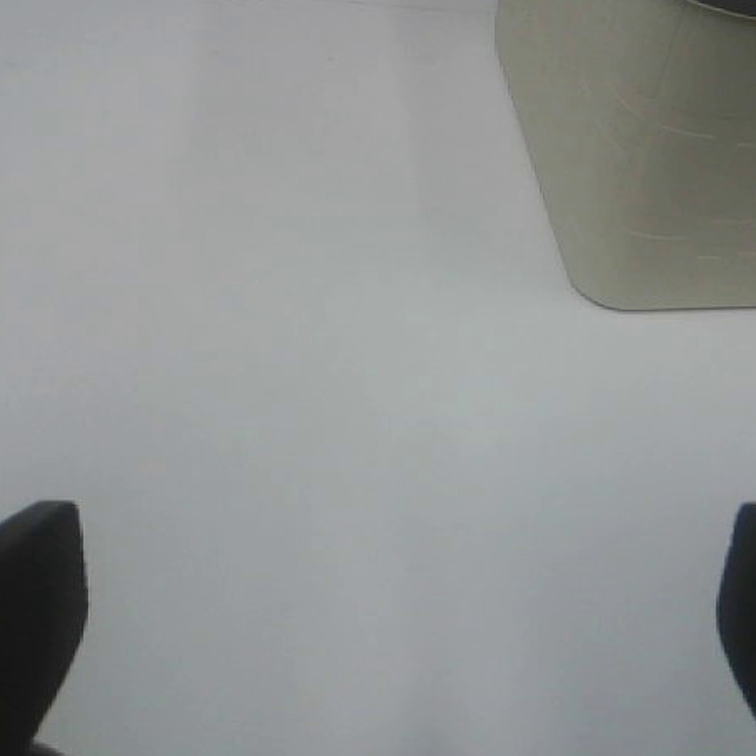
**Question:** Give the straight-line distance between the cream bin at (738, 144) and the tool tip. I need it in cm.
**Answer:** The fingertips are 31.7 cm from the cream bin at (738, 144).

